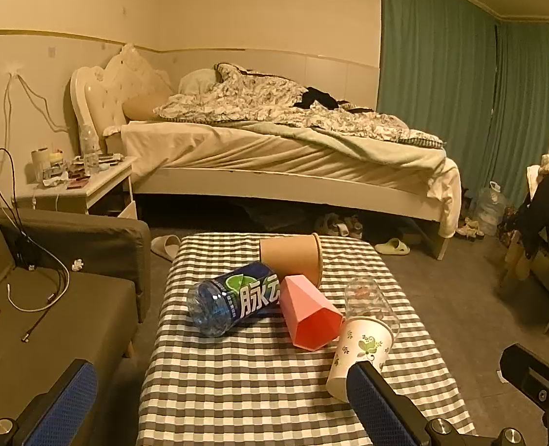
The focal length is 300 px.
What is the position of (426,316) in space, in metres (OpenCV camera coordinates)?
(0.731, 0.394, 1.235)

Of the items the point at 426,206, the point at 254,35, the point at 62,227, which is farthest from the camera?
the point at 254,35

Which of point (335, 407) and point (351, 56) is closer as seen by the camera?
point (335, 407)

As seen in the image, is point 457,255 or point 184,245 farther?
point 457,255

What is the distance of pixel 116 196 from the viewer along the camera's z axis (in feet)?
4.281

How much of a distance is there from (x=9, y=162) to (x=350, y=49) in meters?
2.900

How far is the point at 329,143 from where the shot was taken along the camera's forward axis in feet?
4.688

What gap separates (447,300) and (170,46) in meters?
3.026

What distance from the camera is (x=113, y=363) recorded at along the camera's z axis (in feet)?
1.952

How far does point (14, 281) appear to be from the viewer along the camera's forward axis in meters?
0.643

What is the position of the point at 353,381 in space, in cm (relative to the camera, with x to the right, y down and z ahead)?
(3.2, 5.7, 9.9)

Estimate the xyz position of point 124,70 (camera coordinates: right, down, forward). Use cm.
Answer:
(-92.1, -106.6, 164.0)

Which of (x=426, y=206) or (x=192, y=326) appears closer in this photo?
(x=192, y=326)

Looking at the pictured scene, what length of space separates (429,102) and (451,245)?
173.7cm

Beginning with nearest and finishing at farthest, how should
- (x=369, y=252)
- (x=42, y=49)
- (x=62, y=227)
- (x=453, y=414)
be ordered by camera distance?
(x=453, y=414) < (x=369, y=252) < (x=62, y=227) < (x=42, y=49)

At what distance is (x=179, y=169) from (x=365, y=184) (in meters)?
0.934

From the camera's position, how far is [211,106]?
1.523 meters

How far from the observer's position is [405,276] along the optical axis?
1.503 meters

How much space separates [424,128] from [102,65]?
3022mm

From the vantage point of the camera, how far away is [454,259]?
1781 millimetres

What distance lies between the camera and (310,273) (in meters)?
0.428

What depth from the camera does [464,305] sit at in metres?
1.345

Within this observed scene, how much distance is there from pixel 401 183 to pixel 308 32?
1919 mm
